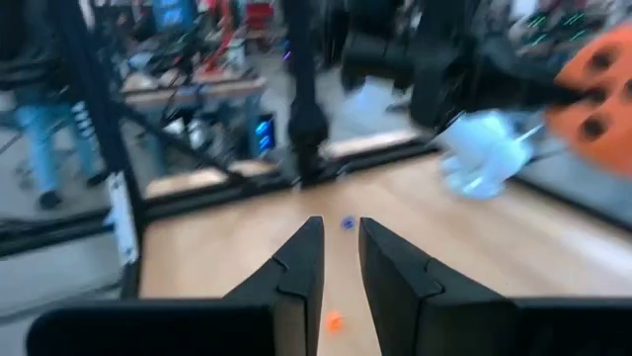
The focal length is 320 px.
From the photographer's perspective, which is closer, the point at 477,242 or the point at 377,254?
the point at 377,254

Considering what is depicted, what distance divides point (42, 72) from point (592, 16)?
445.2 centimetres

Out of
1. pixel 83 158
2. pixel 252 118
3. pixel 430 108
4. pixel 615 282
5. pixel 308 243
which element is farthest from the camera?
pixel 83 158

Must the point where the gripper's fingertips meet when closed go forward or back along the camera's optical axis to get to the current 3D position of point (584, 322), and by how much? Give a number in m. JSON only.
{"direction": "back", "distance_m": 0.074}

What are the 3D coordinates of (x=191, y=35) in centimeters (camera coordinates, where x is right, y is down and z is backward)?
(-71.0, -80.5, -183.8)

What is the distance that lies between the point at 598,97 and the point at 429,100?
0.136m

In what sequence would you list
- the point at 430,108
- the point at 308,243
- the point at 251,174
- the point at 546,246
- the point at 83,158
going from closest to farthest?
1. the point at 308,243
2. the point at 430,108
3. the point at 546,246
4. the point at 251,174
5. the point at 83,158

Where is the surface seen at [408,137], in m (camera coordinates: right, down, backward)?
(0.263, -0.105, -0.902)

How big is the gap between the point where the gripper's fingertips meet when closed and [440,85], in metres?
0.211

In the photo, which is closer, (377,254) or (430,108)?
(377,254)

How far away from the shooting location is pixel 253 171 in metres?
0.755

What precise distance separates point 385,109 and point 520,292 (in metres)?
3.919

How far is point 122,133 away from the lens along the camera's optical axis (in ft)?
1.741

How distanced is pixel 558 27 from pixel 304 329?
404.3cm

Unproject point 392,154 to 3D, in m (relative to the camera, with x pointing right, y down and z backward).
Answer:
(0.195, -0.051, -0.804)

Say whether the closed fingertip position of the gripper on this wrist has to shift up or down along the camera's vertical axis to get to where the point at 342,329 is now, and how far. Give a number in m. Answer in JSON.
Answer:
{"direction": "down", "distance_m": 0.166}

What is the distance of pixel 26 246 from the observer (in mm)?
534

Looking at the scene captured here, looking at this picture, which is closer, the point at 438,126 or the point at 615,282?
the point at 438,126

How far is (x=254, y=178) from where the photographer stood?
0.683m

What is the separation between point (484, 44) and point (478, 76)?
1.22 inches

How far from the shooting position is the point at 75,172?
286.6 centimetres

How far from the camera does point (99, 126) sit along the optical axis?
510 millimetres

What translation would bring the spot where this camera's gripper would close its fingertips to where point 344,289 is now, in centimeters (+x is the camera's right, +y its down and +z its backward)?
(3.0, 13.8, -33.1)

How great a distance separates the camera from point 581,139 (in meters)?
0.272

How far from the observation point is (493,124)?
58.4cm

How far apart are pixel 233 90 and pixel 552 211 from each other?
159.4 centimetres

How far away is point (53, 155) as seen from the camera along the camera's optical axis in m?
2.621
